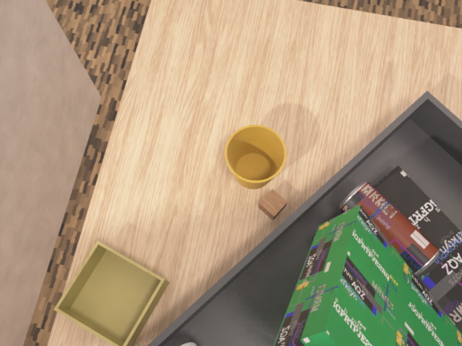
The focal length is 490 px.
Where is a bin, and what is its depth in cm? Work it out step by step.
Location: (112, 296)
Opposite edges: (75, 276), (149, 318)
Size in the image = √((149 - 75)² + (318 - 276)²) = 85 px
Real size ≈ 11.4 cm
Distance from the camera = focal length · real size / size in the image = 490 · 11.4 / 85 = 65.7 cm
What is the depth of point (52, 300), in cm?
127.6
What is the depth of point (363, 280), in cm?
45.3
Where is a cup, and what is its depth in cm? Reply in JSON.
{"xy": [255, 155], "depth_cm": 74.6}
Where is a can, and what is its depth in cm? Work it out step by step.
Location: (393, 227)
Opposite edges: (350, 192), (431, 264)
Size in the image = √((431 - 350)² + (264 - 192)²) = 108 px
Real size ≈ 13.3 cm
Distance from the camera = focal length · real size / size in the image = 490 · 13.3 / 108 = 60.3 cm
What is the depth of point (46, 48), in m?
1.061
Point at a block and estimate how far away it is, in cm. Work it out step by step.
Location: (272, 204)
Opposite edges: (264, 213), (280, 195)
Size in the image = √((280 - 264)² + (213 - 195)²) = 24 px
Real size ≈ 3.4 cm
Distance from the camera = focal length · real size / size in the image = 490 · 3.4 / 24 = 69.4 cm
